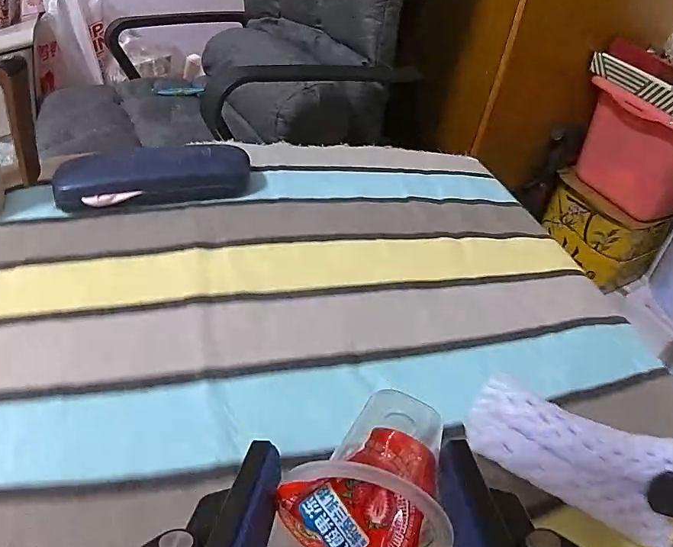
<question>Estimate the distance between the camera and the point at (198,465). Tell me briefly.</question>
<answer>It's about 0.173 m away.</answer>
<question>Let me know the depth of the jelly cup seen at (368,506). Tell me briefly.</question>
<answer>Maybe 0.093 m.</answer>
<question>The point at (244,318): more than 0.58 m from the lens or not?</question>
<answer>No.</answer>
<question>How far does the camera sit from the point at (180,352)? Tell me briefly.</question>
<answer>It's about 0.218 m away.</answer>
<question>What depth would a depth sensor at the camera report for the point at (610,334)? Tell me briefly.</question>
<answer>Close to 0.280 m.</answer>
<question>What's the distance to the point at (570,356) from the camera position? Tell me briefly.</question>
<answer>About 0.256 m from the camera.</answer>
